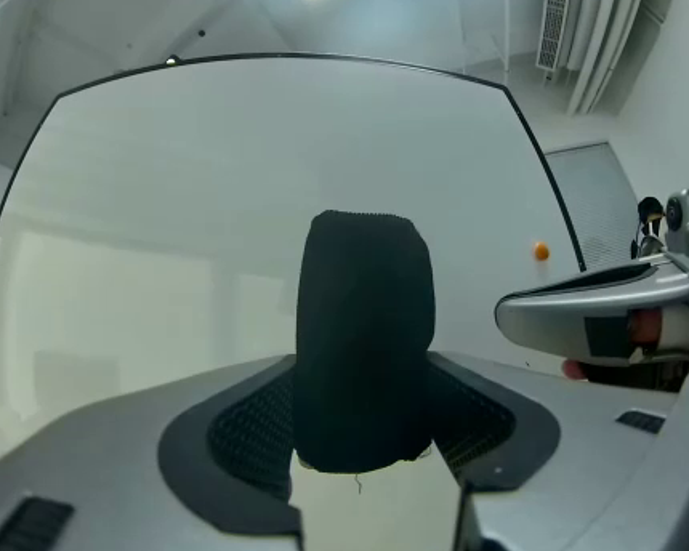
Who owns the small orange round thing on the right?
I can't tell from the photo.
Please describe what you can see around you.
A large, glossy white surface with a thin dark border fills most of my view, with reflections on its left side. My gripper is at the bottom, and another silver device reaches in from the right. A pale ceiling and some pipes are visible above.
Can you estimate how far pixel (x=382, y=176) is from the eraser at (x=364, y=340)? Give it in cm. Format: JSON
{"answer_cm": 29.5}
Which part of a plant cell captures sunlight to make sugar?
The chloroplast.
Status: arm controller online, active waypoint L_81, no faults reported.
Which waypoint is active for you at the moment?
Waypoint L_81.
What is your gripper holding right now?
It is holding a dark, rounded object that looks like an eraser.
